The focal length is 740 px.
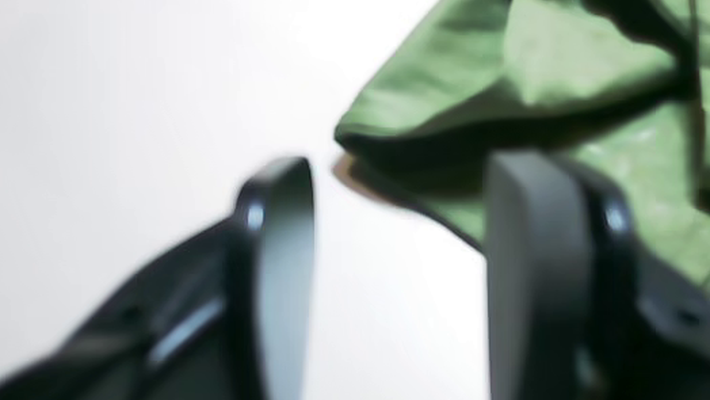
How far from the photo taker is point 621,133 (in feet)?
0.74

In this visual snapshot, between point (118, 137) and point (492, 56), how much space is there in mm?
138

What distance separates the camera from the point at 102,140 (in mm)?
278

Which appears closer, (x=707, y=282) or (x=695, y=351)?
(x=695, y=351)

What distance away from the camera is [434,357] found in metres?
0.20

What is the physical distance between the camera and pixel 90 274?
0.24 metres

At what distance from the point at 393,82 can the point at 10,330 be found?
0.14 metres

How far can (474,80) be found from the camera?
0.759ft

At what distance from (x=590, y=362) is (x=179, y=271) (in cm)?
5.1

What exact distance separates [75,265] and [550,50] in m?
0.17

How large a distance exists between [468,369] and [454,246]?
3.9 centimetres

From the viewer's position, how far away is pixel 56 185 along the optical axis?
0.885ft

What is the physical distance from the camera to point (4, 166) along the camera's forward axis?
0.28 m

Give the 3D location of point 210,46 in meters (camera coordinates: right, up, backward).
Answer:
(-0.055, 0.059, -0.294)

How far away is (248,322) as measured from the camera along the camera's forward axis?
89 mm

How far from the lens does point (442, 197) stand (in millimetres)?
229

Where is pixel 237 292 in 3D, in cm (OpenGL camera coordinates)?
(-1.4, -1.1, -8.9)

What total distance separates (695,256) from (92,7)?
0.852 ft

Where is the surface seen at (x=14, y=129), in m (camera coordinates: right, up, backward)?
(-0.128, 0.026, -0.292)

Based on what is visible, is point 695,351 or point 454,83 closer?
point 695,351
